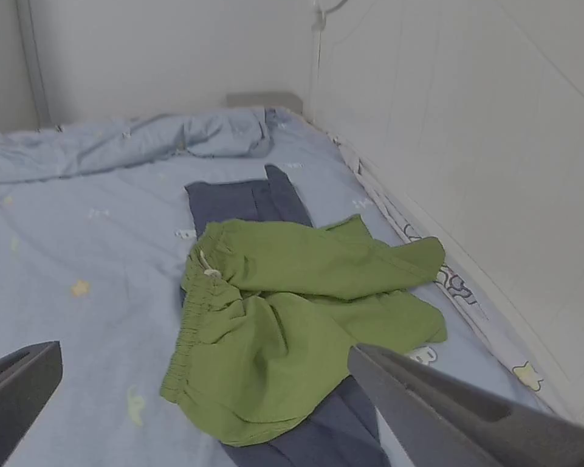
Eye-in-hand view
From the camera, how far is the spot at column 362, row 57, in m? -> Around 0.835 metres
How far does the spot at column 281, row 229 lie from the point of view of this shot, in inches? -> Around 20.7 inches
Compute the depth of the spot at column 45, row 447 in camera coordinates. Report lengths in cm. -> Around 23.9 centimetres
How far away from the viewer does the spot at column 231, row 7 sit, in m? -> Around 1.416 metres
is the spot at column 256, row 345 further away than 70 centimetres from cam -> No
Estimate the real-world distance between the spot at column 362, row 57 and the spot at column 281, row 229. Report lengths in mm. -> Around 620 millimetres
